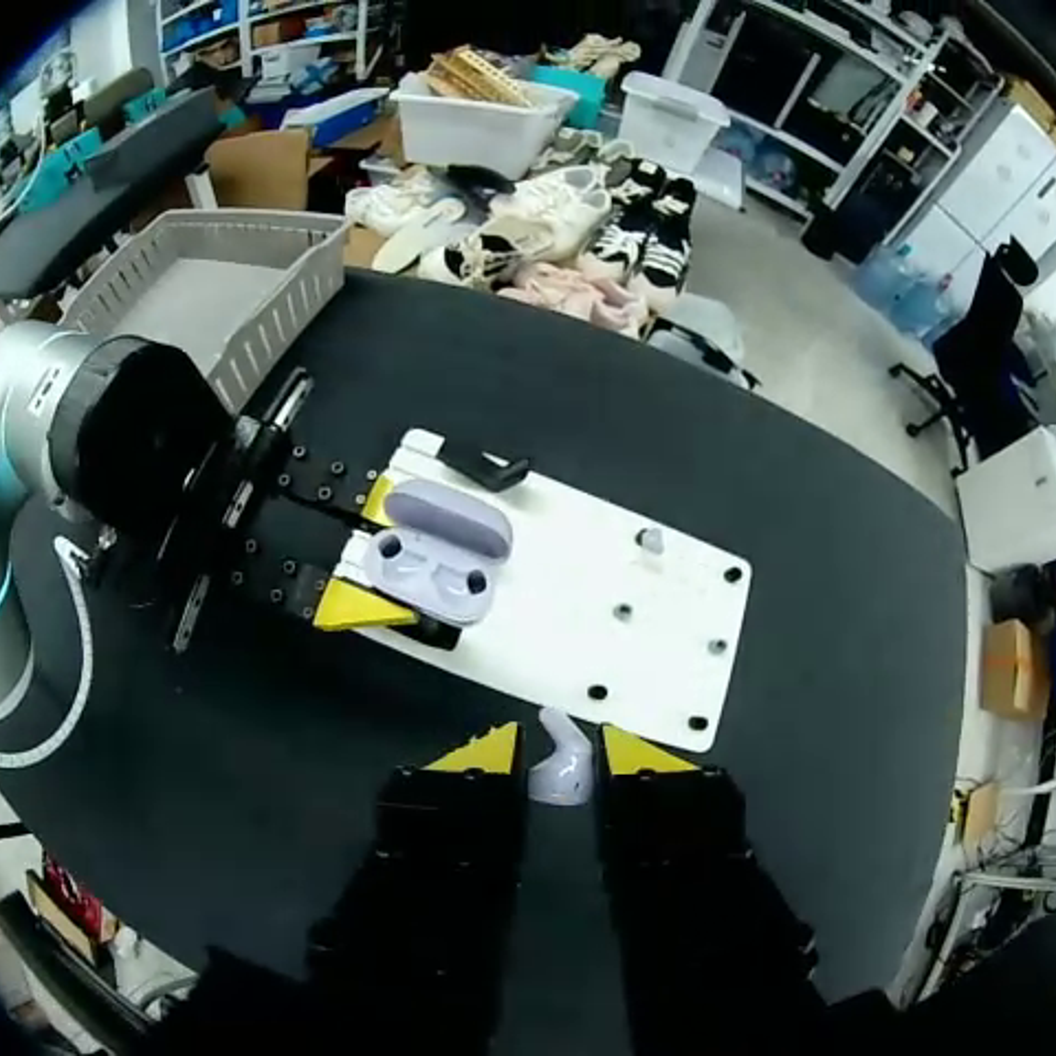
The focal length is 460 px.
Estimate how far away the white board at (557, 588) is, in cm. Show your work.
Actual span ≈ 15.7 cm
Opposite edges: (516, 695), (592, 498)
Apparent span = √((592 − 516)² + (695 − 498)²) = 211 px
Distance = focal length × actual span / apparent span = 460 × 15.7 / 211 = 34.2 cm
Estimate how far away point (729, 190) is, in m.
1.03
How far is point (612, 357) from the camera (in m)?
0.42
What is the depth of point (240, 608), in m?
0.28
